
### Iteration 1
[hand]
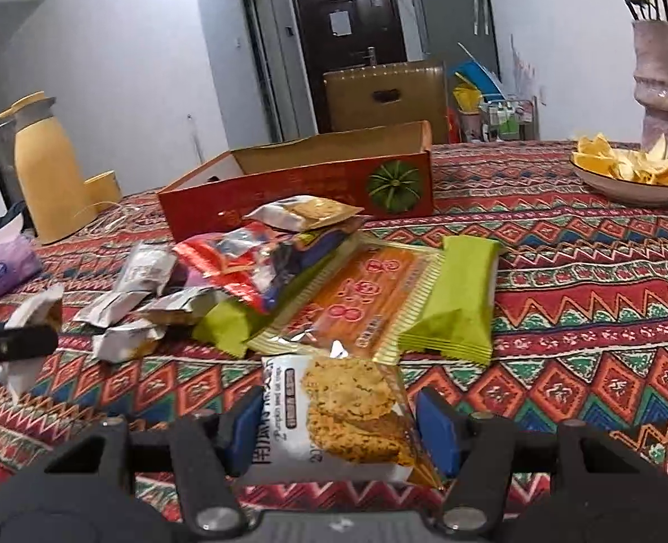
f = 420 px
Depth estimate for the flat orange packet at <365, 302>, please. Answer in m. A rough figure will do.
Close to 0.29 m.

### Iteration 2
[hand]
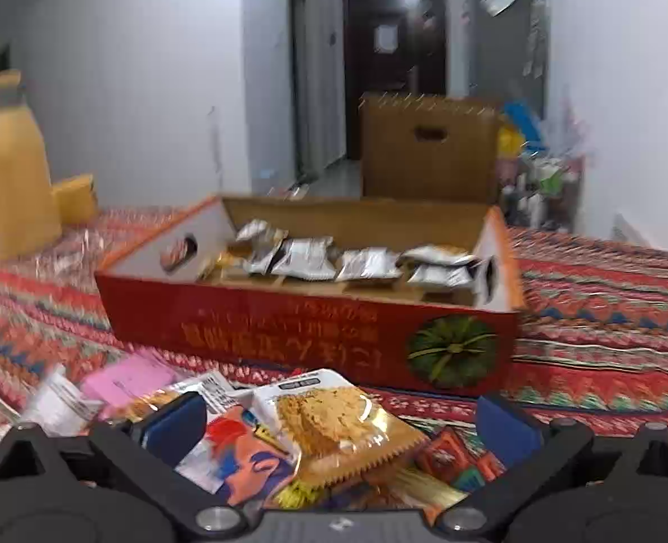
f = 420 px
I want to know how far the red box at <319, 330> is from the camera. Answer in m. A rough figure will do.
0.27 m from the camera.
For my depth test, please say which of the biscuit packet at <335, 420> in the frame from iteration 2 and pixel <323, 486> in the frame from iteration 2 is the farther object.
The biscuit packet at <335, 420> in the frame from iteration 2 lies farther out.
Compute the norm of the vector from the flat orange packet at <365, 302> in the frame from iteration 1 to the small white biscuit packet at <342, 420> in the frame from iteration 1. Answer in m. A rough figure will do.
Around 0.17 m.
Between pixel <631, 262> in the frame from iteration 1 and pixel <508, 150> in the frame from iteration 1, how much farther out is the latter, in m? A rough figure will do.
Pixel <508, 150> in the frame from iteration 1 is farther by 0.37 m.
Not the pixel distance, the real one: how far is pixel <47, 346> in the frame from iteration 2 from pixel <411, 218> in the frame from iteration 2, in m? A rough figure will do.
I get 0.40 m.
